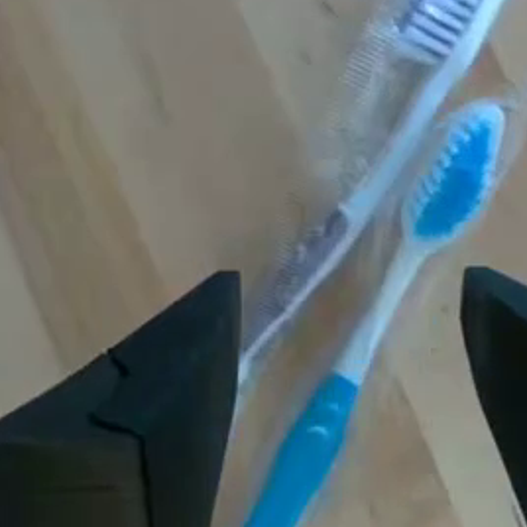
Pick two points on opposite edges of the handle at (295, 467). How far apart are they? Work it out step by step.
Physical size ≈ 1.2 cm
Endpoints: (276, 458), (324, 482)
Size in the image = sqrt((324 - 276)^2 + (482 - 458)^2) = 54 px
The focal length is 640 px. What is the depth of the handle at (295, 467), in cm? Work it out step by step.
Distance = focal length * physical size / size in the image = 640 * 1.2 / 54 = 14.2 cm
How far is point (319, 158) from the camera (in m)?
0.14
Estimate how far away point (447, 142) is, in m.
0.13
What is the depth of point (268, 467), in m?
0.14
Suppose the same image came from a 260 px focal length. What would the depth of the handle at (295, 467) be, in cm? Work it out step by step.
Distance = focal length * physical size / size in the image = 260 * 1.2 / 54 = 5.8 cm
